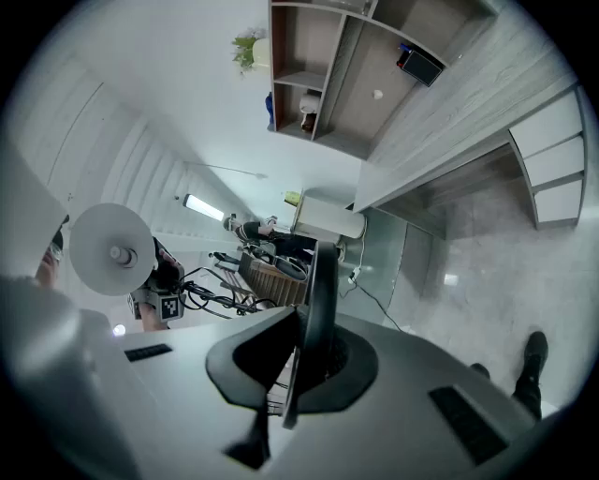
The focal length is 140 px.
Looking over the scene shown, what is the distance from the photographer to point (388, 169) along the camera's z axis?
48.4 centimetres

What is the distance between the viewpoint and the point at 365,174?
71.1cm

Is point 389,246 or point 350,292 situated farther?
point 350,292

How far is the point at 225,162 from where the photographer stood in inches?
59.90

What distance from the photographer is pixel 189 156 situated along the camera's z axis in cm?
146.0

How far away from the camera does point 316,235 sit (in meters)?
1.722

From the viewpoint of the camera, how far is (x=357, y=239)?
1.572m

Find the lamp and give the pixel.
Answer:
(110, 249)

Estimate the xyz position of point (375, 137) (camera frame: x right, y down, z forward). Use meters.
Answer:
(0.421, -0.569, 0.632)

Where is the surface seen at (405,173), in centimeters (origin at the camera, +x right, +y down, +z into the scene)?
(34.7, -21.6, 37.7)

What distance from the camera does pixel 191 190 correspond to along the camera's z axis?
6.629 ft

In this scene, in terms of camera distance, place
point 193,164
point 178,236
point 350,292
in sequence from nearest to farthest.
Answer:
point 350,292 < point 193,164 < point 178,236

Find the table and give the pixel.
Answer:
(468,104)

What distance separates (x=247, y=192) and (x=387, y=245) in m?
2.385

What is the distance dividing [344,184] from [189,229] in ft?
8.981

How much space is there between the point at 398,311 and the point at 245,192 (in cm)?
274.9

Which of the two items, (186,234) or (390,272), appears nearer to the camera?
(390,272)

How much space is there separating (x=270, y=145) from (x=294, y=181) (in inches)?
23.38

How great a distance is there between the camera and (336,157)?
102.1 cm
